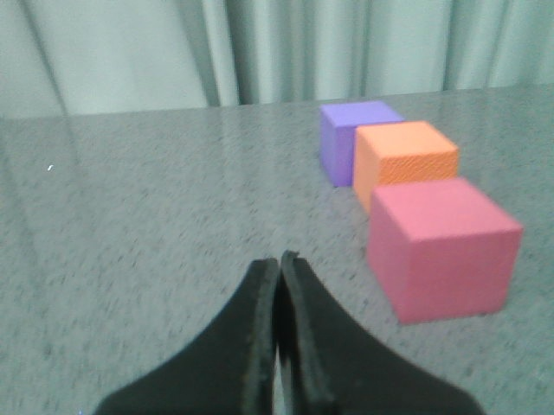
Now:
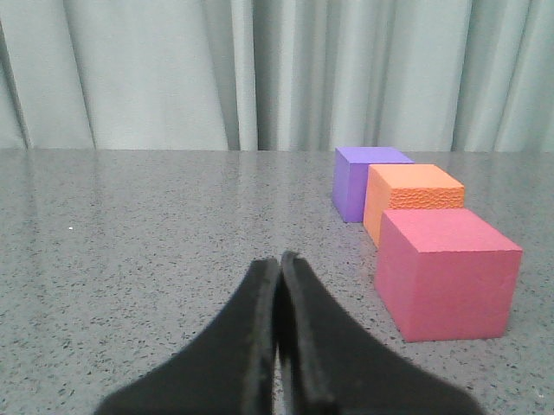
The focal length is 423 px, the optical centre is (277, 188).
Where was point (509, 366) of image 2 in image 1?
[508, 345]
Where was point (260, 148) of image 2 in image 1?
[241, 101]
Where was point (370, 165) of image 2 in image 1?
[357, 128]
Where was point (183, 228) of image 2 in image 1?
[164, 206]
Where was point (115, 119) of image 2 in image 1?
[83, 81]
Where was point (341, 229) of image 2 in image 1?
[330, 195]
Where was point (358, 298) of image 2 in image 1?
[351, 277]
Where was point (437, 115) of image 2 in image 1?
[427, 53]
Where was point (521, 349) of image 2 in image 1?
[520, 325]
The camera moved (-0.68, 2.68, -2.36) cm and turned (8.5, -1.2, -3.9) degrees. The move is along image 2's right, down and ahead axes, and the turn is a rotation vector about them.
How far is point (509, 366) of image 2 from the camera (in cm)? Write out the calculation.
In image 1: (508, 345)
Lens distortion: small
Without the rotation = (508, 345) rotated by (-8.5, 1.2, 3.9) degrees = (523, 441)
Parallax in y = 441 − 366 = 75 px
Pixels from centre = 441 − 188 = 253 px
Depth = (focal length × move down − pixels from centre × move ahead) ÷ parallax = (423 × 2.68 − 253 × (-2.36)) ÷ 75 = (1133.64 − (-597.08)) ÷ 75 = 1730.72 ÷ 75 = 23.1 cm
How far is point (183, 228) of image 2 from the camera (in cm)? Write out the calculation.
In image 1: (164, 206)
Lens distortion: small
Without the rotation = (164, 206) rotated by (-8.5, 1.2, 3.9) degrees = (169, 262)
Parallax in y = 262 − 228 = 34 px
Pixels from centre = 262 − 188 = 74 px
Depth = (focal length × move down − pixels from centre × move ahead) ÷ parallax = (423 × 2.68 − 74 × (-2.36)) ÷ 34 = (1133.64 − (-174.64)) ÷ 34 = 1308.28 ÷ 34 = 38.5 cm
